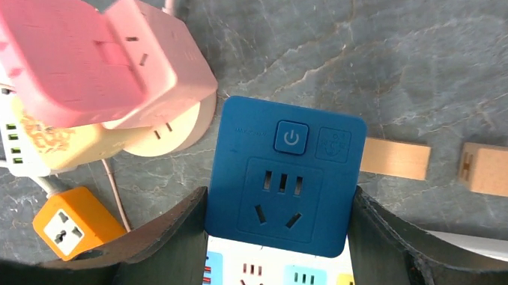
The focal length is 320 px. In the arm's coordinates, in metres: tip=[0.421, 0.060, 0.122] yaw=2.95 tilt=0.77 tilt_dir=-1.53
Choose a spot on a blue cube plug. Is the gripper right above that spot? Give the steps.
Blue cube plug: at (290, 147)
Where the gripper would land: (279, 192)
Offset right in the picture ≈ 0.009 m
Offset up in the picture ≈ 0.023 m
Picture right, in the arm's axes = (cos(yaw), sin(yaw)) = (cos(2.95), sin(2.95)) = (-0.982, 0.190)
Picture up, in the arm's axes = (-sin(yaw), cos(yaw)) = (-0.190, -0.982)
Move = offset right * picture right + offset up * picture up = 0.009 * (-0.982, 0.190) + 0.023 * (-0.190, -0.982) = (-0.013, -0.021) m
Target = tip + move = (0.421, 0.060) + (-0.013, -0.021) = (0.408, 0.039) m
Distance to move = sqrt((-0.013)^2 + (-0.021)^2) = 0.025 m
Lined up (within 0.02 m)? 0.025 >= 0.02, so no
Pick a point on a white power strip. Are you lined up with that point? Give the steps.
White power strip: at (250, 273)
Where the gripper would land: (279, 192)
Offset right in the picture ≈ -0.045 m
Offset up in the picture ≈ -0.091 m
Picture right, in the arm's axes = (cos(yaw), sin(yaw)) = (cos(2.95), sin(2.95)) = (-0.982, 0.190)
Picture up, in the arm's axes = (-sin(yaw), cos(yaw)) = (-0.190, -0.982)
Move = offset right * picture right + offset up * picture up = -0.045 * (-0.982, 0.190) + (-0.091) * (-0.190, -0.982) = (0.061, 0.081) m
Target = tip + move = (0.421, 0.060) + (0.061, 0.081) = (0.482, 0.141) m
Distance to move = sqrt(0.061^2 + 0.081^2) = 0.101 m
Lined up (within 0.02 m)? 0.101 >= 0.02, so no
